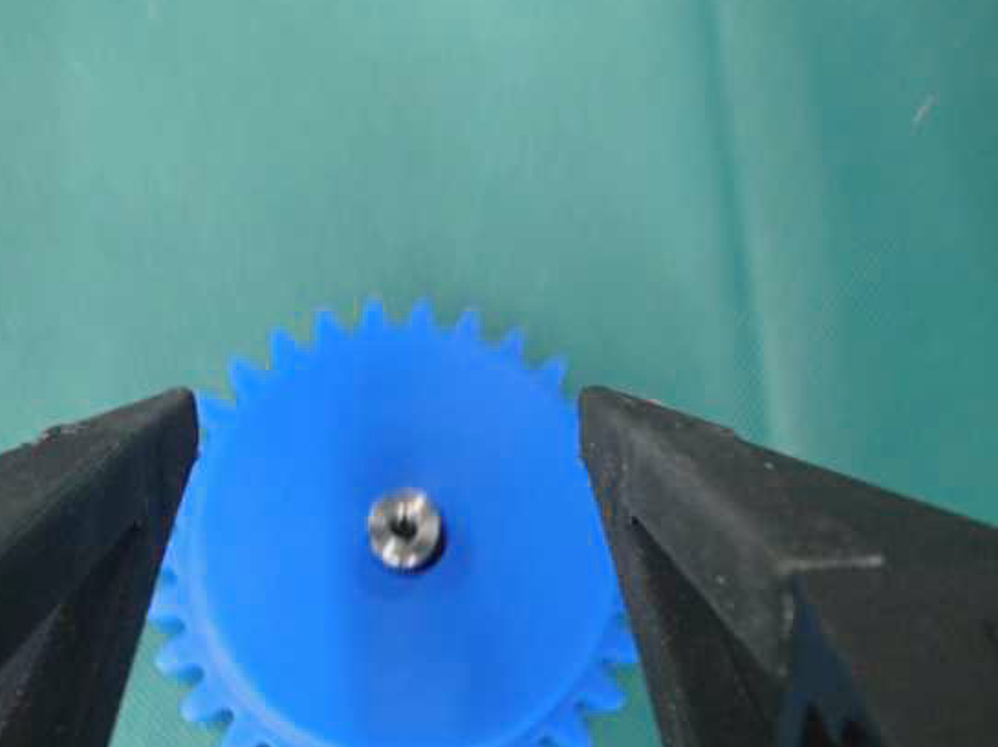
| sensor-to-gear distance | 19 centimeters. |
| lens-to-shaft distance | 19 centimeters. |
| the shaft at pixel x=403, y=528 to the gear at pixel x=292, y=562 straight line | 2 centimeters. |
